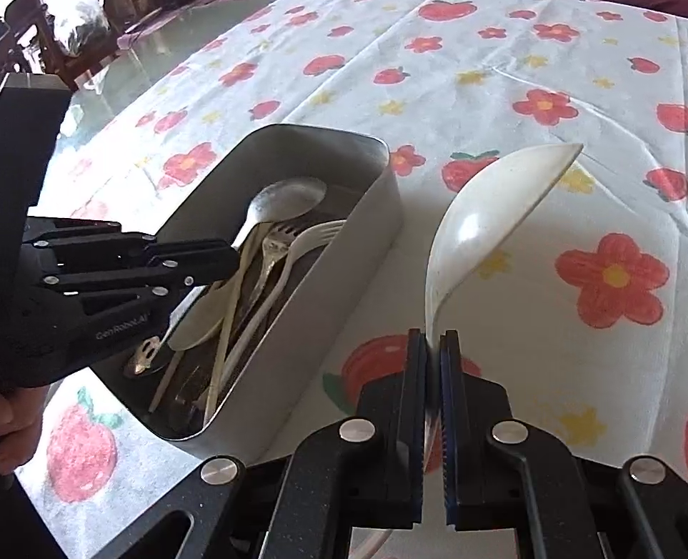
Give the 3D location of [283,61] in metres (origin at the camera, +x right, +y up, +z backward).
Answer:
(-0.085, 0.266, -0.500)

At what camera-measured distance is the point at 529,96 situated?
1.104 feet

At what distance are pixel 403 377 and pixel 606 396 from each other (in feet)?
0.473

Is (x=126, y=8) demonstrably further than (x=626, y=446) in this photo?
Yes

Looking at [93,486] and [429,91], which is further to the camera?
[429,91]

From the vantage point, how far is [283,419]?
8.84 inches

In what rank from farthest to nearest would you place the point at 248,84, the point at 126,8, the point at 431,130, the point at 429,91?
the point at 126,8 > the point at 248,84 > the point at 429,91 > the point at 431,130

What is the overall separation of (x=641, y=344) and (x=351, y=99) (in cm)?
33.1

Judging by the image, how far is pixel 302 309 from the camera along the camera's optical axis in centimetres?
21.3

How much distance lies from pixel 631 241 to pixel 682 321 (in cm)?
6.2

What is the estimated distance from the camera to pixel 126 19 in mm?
1409

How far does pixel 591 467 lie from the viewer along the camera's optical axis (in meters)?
0.068

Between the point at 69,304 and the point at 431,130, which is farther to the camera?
the point at 431,130

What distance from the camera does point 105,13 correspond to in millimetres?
1345

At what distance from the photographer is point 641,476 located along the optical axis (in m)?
0.058

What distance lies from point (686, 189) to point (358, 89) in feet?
1.030

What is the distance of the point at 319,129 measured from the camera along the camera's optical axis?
0.936 feet

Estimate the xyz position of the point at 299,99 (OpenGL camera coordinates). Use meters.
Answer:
(-0.051, 0.184, -0.428)

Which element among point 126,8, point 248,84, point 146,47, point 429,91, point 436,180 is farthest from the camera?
point 126,8

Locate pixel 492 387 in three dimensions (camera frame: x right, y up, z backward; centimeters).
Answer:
(3.3, -2.5, -9.5)

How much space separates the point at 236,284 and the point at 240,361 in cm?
5.0

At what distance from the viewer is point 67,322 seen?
140 mm

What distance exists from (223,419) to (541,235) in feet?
0.679
